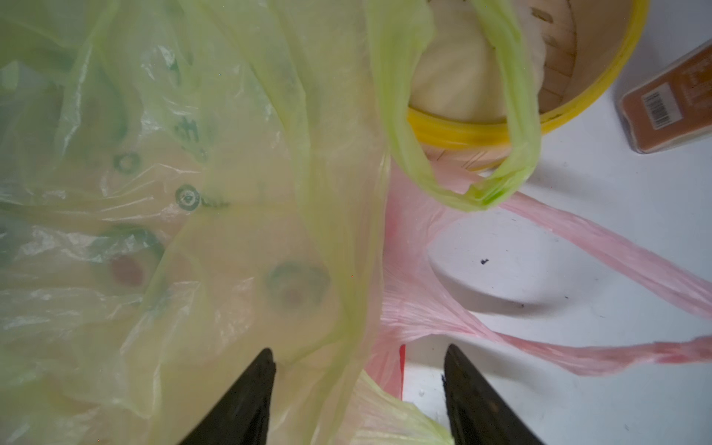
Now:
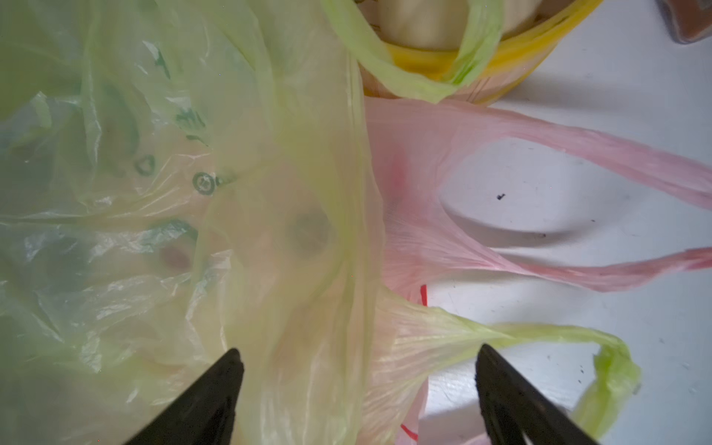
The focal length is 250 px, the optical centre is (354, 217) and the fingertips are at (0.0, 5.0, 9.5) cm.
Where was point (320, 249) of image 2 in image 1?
[308, 307]
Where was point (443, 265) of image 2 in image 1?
[425, 326]
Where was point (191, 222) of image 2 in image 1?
[159, 237]
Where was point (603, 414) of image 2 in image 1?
out of view
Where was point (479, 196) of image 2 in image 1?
[464, 258]
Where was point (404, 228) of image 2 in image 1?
[389, 281]
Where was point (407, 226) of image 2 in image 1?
[393, 280]
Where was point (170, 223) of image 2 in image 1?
[132, 233]
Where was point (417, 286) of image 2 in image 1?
[396, 345]
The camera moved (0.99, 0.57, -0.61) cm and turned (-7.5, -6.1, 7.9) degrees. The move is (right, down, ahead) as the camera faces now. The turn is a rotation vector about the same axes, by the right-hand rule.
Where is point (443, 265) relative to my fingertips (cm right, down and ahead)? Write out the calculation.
Match in image 1: (425, 326)
Lens distortion: small
With the camera's turn undone = (425, 326) rotated by (7.5, 6.1, -7.9) degrees = (463, 280)
Disparity in x = 463 − 443 = 20 px
Pixels from centre = 463 − 354 = 109 px
Depth = (focal length × move right − pixels from centre × move ahead) / disparity = (250 × 0.99 − 109 × (-0.61)) / 20 = (247.5 − (-66.49)) / 20 = 313.99 / 20 = 15.7 cm
Right of the camera ≈ 5.6 cm
Down from the camera ≈ 2.8 cm
From the fingertips = (right, down, depth) − fingertips = (5.6, 2.8, 15.7) − (0.0, 5.0, 9.5) = (5.6, -2.2, 6.2) cm
Between the fingers? no
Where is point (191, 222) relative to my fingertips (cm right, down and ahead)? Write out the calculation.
Match in image 1: (159, 237)
Lens distortion: small, but non-square pixels can throw off triangulation
Depth ≈ 17.1 cm
Right of the camera = (x − centre x) × depth / focal length = (191 − 354) × 17.1 / 250 = -11.1 cm
Down from the camera = (y − centre y) × depth / focal length = (222 − 217) × 17.1 / 250 = 0.3 cm
From the fingertips = (right, down, depth) − fingertips = (-11.1, 0.3, 17.1) − (0.0, 5.0, 9.5) = (-11.1, -4.7, 7.6) cm
Between the fingers? no
